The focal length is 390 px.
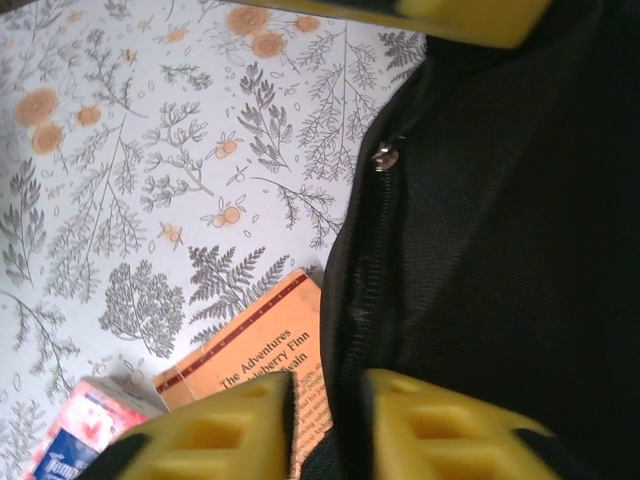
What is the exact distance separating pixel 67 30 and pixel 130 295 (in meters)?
0.287

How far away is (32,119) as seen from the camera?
0.336 meters

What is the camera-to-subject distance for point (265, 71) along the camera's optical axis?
0.323m

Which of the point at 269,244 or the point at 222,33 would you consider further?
the point at 222,33

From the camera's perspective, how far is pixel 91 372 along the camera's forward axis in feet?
0.818

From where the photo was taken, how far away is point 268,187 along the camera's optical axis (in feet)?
0.927

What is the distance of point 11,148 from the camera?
1.073 feet

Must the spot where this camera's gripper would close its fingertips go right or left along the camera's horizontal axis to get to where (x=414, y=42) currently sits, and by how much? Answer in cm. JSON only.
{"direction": "right", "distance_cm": 7.3}

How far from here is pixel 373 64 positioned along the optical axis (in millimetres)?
312

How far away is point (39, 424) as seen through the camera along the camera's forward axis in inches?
9.50

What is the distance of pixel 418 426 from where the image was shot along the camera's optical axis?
67 mm

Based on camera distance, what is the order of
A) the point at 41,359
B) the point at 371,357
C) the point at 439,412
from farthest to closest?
the point at 41,359 → the point at 371,357 → the point at 439,412

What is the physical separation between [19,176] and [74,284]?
4.62 inches

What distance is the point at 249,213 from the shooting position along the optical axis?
277 mm

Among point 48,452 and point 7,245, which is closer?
point 48,452

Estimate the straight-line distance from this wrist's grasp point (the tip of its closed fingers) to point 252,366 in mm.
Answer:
134

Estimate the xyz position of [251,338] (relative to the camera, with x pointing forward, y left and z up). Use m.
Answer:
(0.222, 0.041, -0.056)

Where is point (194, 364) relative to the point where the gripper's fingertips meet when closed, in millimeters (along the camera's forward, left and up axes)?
(124, 73, -34)

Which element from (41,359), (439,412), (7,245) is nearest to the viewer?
(439,412)

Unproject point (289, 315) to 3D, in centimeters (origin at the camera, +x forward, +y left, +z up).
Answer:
(22.5, 1.9, -4.4)

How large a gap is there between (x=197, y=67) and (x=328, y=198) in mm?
174

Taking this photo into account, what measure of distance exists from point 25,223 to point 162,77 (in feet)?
0.528

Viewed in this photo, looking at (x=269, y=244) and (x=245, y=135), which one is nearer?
(x=269, y=244)

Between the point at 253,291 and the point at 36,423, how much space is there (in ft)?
0.516

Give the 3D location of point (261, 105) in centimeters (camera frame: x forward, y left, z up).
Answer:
(31.1, 4.9, 10.7)

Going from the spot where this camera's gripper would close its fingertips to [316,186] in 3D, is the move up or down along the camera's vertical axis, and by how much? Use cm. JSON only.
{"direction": "up", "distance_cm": 7.3}

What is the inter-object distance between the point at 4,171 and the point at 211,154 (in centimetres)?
17.9
